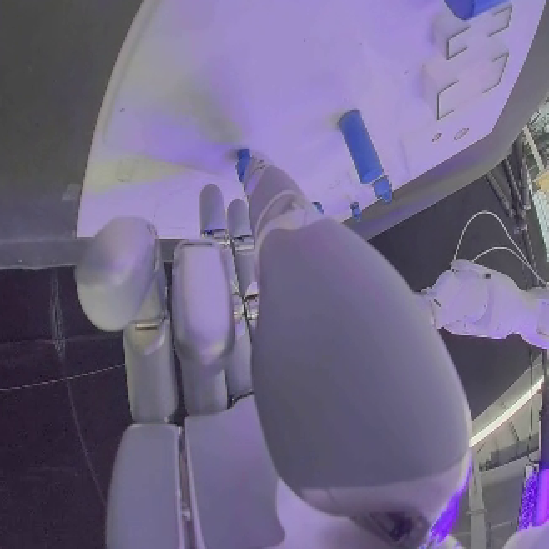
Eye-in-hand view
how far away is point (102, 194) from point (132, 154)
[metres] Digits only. 0.042
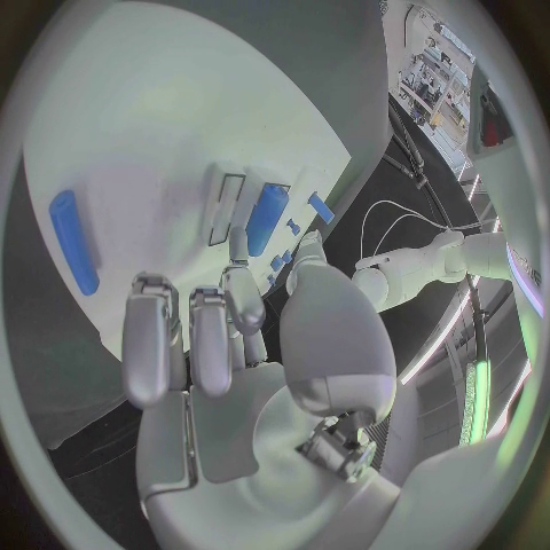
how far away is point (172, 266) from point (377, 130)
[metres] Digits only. 0.448
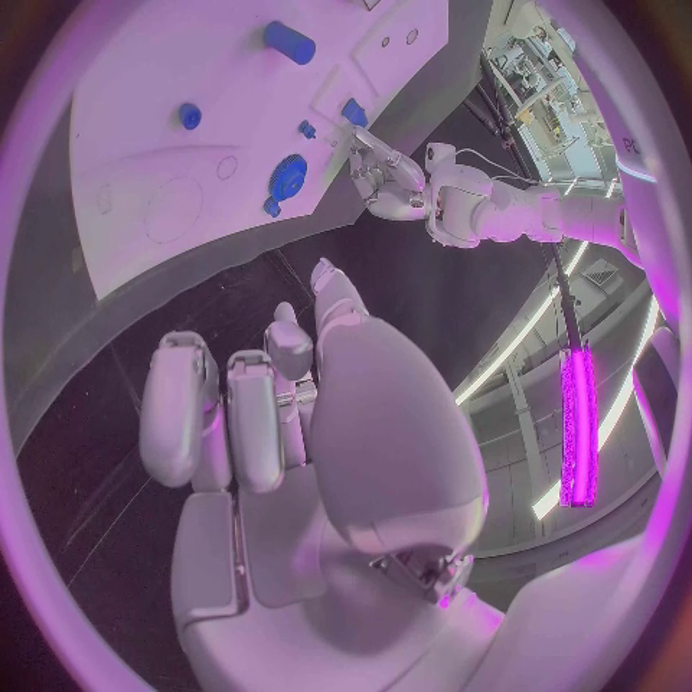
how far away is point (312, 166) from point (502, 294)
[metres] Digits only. 1.136
